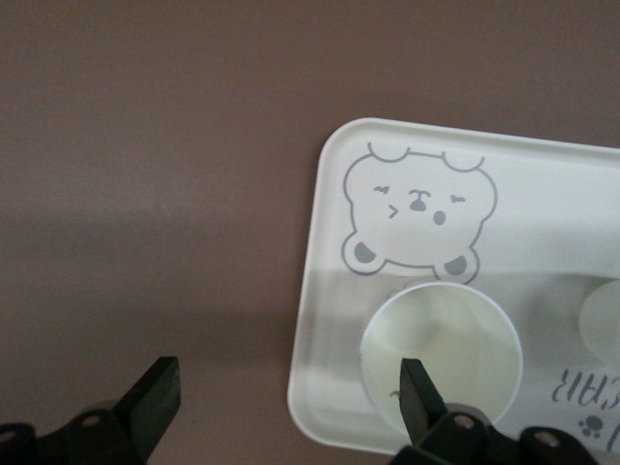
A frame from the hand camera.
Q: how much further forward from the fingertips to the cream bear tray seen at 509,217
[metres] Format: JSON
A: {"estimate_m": 0.094}
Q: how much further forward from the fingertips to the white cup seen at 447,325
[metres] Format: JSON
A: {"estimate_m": 0.092}
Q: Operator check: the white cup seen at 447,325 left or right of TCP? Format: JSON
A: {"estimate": "right"}
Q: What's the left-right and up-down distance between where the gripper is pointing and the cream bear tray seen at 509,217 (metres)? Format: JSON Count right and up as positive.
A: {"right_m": 0.142, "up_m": 0.067}
